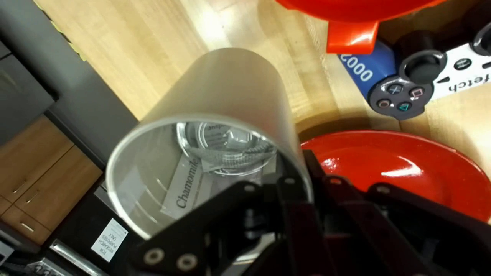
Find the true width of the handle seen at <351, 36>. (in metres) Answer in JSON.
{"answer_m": 0.021}
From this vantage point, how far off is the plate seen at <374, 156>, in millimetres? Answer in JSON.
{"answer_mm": 329}
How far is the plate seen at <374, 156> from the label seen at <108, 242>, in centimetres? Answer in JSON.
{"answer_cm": 264.2}
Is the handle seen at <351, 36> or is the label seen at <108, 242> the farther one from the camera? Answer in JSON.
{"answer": "label"}
